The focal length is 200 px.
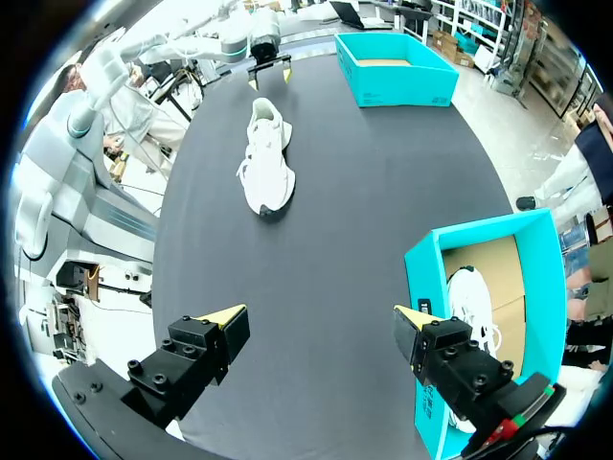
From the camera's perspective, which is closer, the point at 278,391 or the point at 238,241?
the point at 278,391

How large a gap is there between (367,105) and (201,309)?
66.8 cm

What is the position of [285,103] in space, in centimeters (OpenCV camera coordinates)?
(-11.3, -41.5, 53.0)

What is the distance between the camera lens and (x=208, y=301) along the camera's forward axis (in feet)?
1.244

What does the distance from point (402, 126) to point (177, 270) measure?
686 millimetres

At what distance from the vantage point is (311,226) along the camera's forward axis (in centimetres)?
39.1

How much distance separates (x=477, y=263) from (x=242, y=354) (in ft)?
1.660

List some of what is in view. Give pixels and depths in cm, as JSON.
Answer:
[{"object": "shoe", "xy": [265, 158], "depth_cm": 36.2}]

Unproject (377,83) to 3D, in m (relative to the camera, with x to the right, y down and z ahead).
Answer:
(0.144, -0.389, 0.393)

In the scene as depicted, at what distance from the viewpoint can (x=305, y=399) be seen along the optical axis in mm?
291

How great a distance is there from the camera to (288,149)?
18.20 inches

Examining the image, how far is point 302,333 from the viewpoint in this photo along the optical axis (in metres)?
0.334

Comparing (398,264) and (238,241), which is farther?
(238,241)

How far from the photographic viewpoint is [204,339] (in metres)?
0.061

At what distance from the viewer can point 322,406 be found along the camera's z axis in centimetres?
28.2

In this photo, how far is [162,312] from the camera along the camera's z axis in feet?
1.273

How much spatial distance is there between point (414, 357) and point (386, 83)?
0.563 metres

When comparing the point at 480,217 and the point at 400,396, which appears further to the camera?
the point at 480,217
